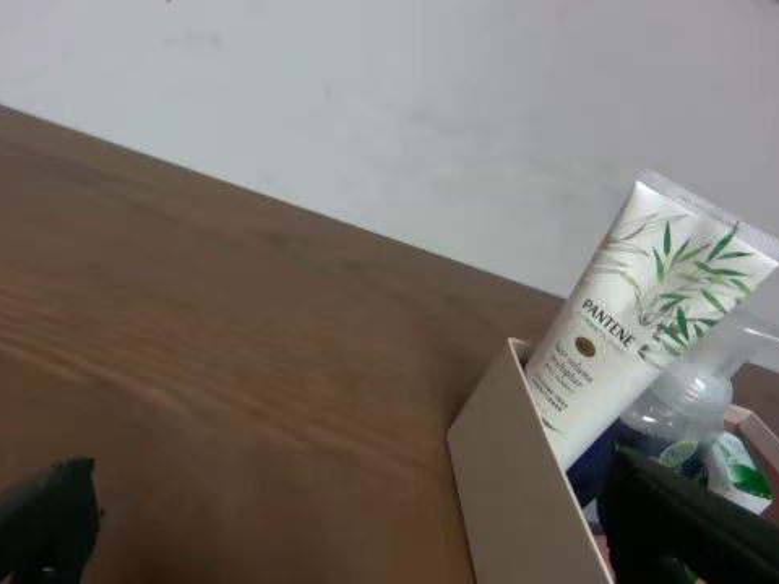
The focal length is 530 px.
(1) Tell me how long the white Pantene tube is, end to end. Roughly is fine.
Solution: 124 millimetres.
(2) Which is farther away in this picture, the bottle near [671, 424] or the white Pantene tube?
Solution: The bottle.
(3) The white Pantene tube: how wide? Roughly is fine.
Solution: 59 millimetres.
